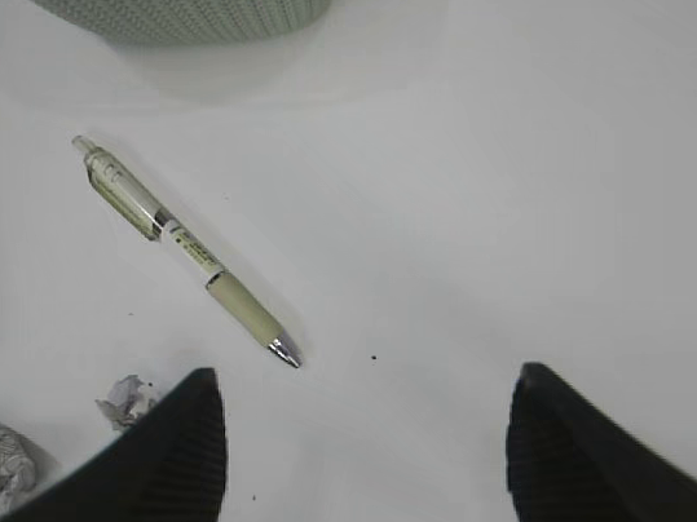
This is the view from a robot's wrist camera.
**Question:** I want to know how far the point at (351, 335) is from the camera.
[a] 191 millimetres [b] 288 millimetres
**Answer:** b

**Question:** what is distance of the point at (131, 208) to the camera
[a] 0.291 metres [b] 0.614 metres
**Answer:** a

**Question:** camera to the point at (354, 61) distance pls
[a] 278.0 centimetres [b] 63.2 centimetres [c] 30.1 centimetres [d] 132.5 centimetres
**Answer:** c

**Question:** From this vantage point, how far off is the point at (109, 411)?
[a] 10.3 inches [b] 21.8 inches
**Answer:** a

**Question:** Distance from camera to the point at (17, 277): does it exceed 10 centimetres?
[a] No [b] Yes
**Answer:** b

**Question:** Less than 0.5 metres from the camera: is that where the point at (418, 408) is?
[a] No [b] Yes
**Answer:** b

